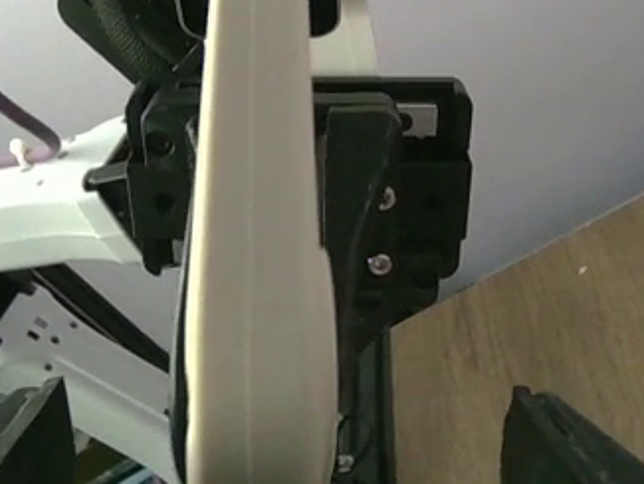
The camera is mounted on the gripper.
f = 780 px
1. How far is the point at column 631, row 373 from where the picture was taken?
590 mm.
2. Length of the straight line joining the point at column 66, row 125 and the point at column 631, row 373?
563 mm.
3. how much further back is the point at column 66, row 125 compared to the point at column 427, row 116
546 mm.
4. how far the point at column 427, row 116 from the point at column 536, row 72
526 mm.
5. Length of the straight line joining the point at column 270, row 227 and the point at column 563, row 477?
36 mm.
